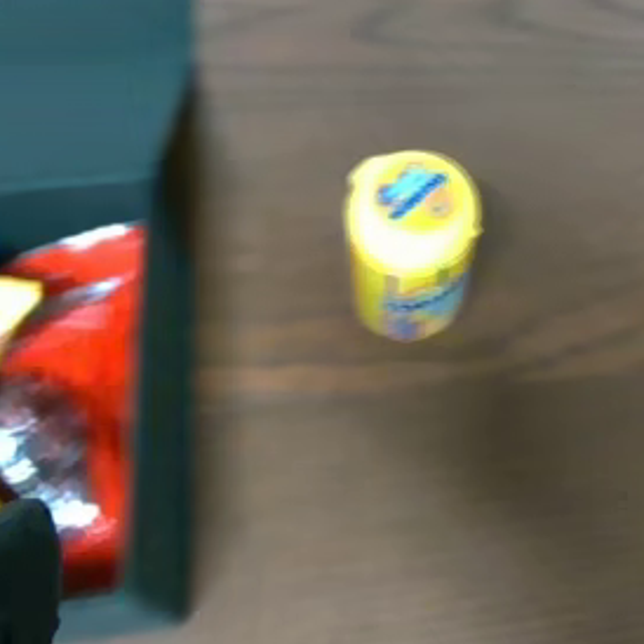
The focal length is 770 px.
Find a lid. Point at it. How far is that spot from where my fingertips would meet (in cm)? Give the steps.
Where the fingertips would meet: pixel (416, 558), depth ≈ 9.5 cm
Lid: pixel (412, 203), depth ≈ 32.1 cm
Ahead = object depth - fingertip depth = 32.1 - 9.5 = 22.6 cm
Right of the fingertips ≈ -0.2 cm
Down from the fingertips ≈ -6.6 cm
Distance = sqrt(ahead^2 + right^2 + down^2) = sqrt(22.6^2 + (-0.2)^2 + (-6.6)^2) = 23.5 cm
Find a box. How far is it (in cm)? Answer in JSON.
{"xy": [5, 132], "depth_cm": 38.5}
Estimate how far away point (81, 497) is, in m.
0.31
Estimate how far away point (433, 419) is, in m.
0.37
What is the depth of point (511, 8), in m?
0.53
